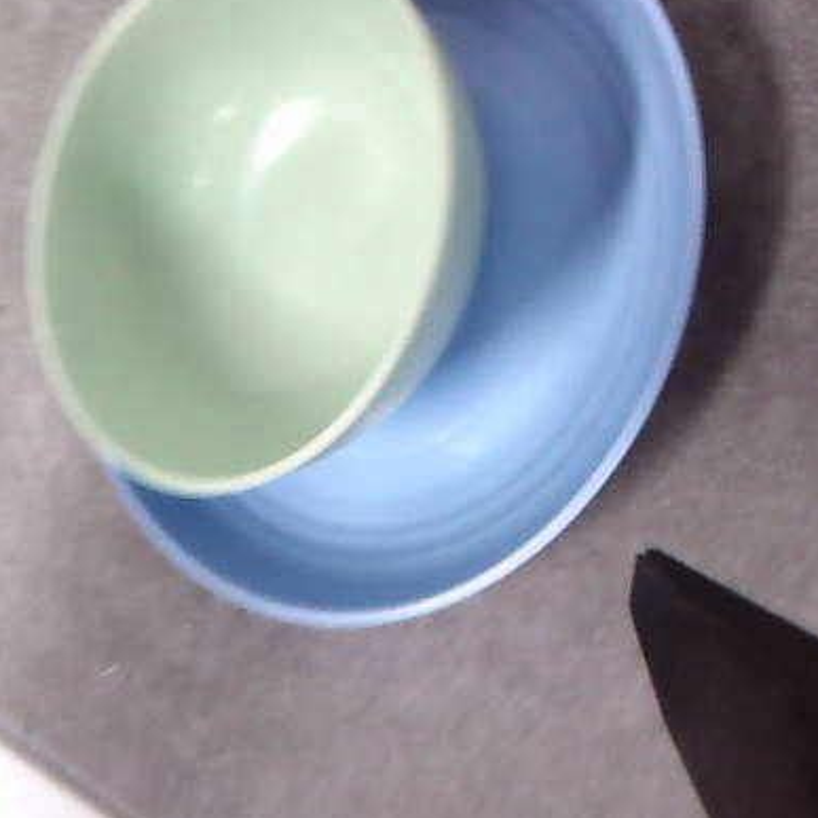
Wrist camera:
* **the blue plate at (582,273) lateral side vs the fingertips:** Right.
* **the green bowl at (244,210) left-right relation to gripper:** Left.
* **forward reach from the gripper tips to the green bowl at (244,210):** 7 inches.
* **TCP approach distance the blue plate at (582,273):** 5 inches.
